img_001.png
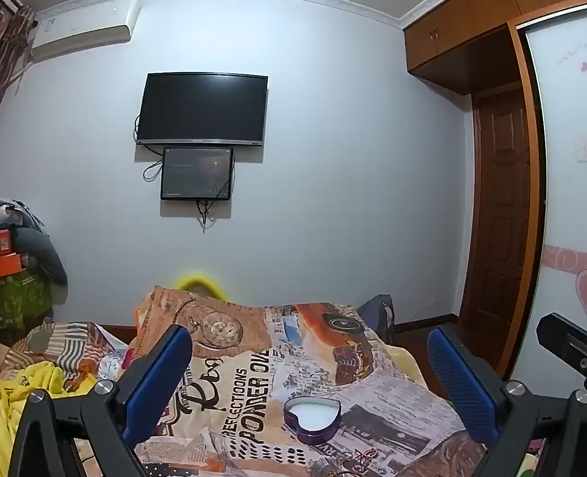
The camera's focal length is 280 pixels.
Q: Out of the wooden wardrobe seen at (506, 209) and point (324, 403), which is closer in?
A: point (324, 403)
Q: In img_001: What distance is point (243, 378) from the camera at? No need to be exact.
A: 0.5 m
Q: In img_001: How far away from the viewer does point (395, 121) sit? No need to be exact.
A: 1.8 m
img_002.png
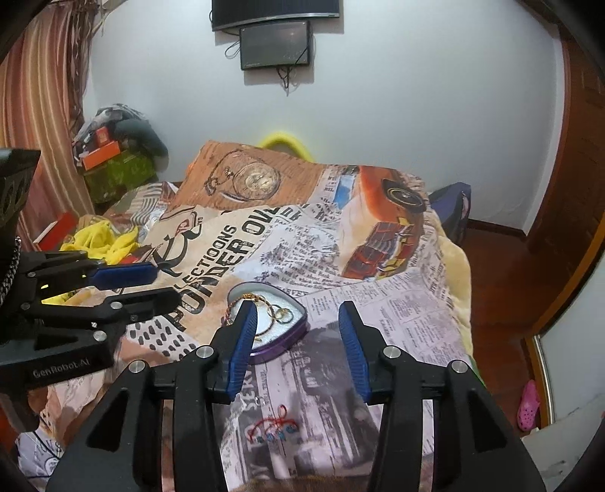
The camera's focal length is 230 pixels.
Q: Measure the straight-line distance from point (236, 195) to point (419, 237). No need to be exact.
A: 0.4 m
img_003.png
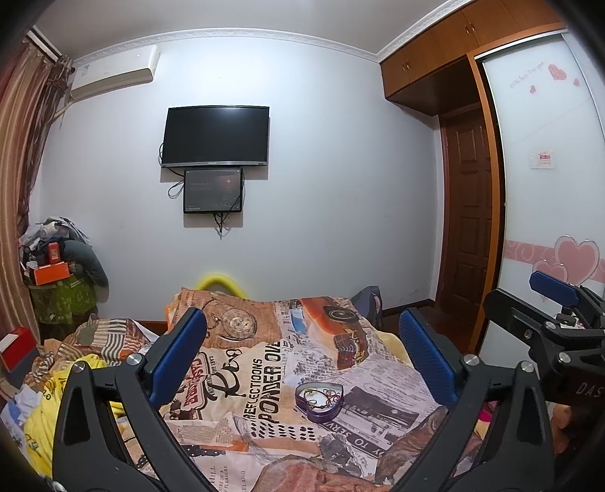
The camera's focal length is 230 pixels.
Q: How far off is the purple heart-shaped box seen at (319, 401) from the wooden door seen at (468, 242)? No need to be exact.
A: 2.0 m
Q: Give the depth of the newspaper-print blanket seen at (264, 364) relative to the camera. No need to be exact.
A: 0.5 m
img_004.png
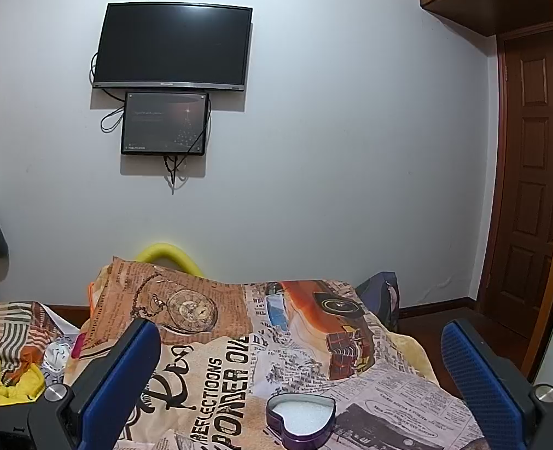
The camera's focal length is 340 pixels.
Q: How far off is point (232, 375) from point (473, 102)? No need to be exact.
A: 2.3 m
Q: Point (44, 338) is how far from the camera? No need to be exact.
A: 0.8 m
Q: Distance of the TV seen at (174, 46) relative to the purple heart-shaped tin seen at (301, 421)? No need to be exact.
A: 1.5 m
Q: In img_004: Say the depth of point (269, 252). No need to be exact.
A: 1.7 m
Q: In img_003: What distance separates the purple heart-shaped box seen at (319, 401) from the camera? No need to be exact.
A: 0.4 m
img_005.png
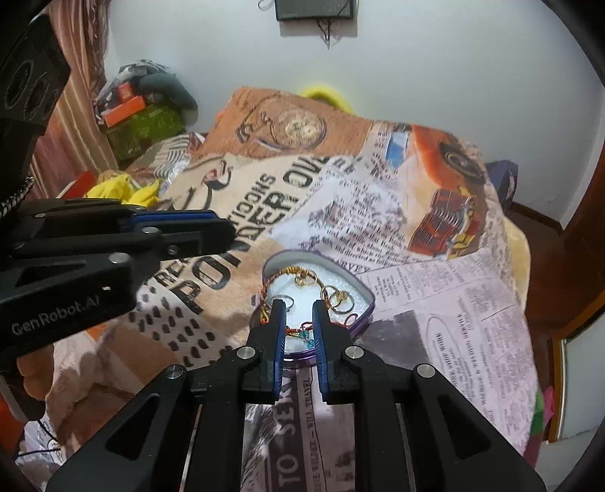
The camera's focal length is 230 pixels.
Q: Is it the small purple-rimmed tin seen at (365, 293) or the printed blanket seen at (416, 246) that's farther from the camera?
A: the printed blanket
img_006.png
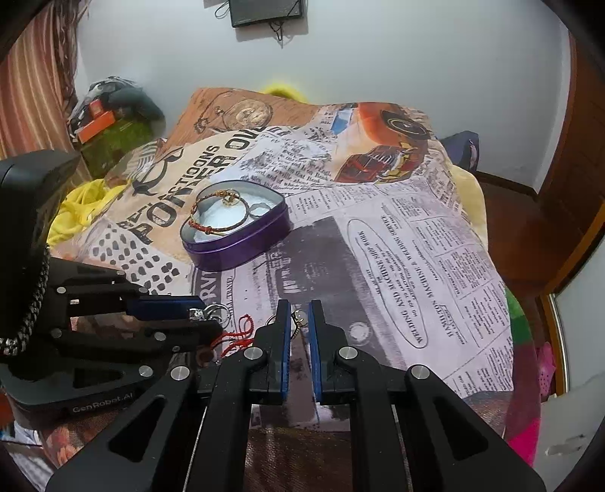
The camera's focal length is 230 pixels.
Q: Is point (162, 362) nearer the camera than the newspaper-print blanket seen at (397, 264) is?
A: yes
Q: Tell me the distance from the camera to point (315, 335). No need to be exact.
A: 0.1 m
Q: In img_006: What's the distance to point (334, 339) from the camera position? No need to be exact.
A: 0.1 m
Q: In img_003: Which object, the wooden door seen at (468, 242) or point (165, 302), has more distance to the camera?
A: the wooden door seen at (468, 242)
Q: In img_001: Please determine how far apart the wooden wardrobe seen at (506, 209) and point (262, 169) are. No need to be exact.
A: 1.8 m
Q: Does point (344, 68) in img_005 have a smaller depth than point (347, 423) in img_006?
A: no
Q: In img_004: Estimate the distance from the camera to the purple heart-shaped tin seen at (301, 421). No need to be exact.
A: 0.4 m
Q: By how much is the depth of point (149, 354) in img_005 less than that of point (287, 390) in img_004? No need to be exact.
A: 0.3 m
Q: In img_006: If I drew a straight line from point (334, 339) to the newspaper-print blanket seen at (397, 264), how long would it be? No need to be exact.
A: 0.1 m
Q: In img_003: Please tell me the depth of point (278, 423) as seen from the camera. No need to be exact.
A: 0.3 m
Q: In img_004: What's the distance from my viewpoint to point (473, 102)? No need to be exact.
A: 1.9 m
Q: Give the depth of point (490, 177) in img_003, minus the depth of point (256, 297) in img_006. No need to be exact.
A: 1.2 m
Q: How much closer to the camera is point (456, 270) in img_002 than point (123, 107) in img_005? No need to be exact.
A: 0.5 m
